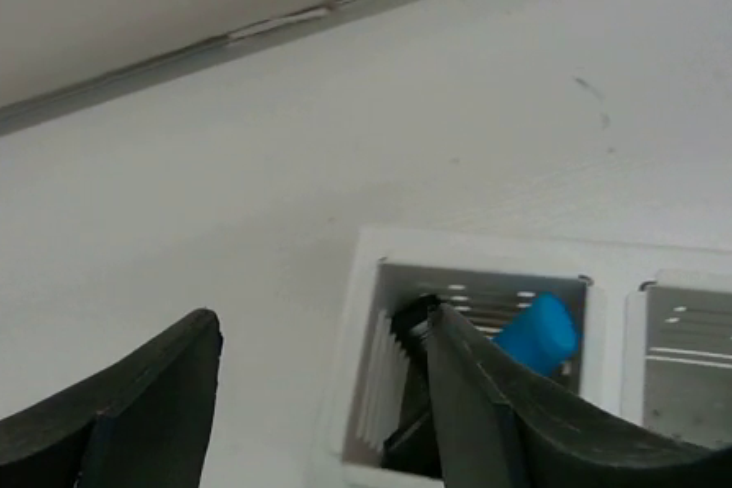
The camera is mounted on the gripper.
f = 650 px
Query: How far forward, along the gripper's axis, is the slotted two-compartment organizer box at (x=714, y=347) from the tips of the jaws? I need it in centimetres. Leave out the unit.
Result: 4.1
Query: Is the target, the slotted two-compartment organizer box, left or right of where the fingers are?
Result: right
